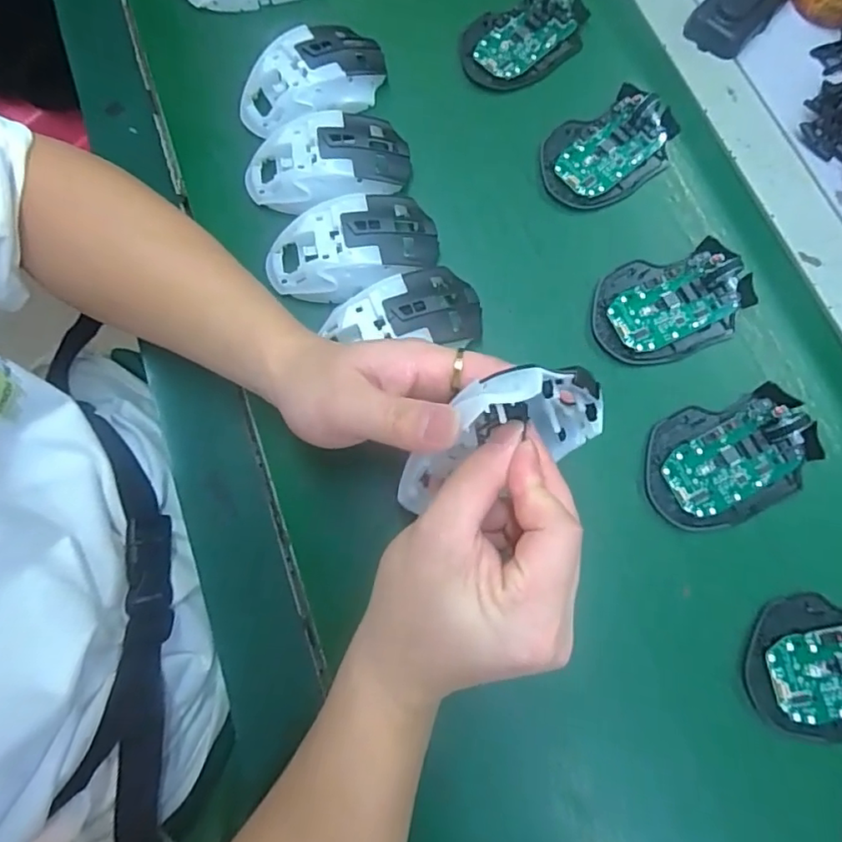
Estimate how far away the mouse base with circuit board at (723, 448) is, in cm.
35.7
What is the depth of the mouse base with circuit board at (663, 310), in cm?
39.6
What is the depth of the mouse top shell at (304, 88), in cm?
42.8
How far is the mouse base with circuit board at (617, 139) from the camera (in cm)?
43.2
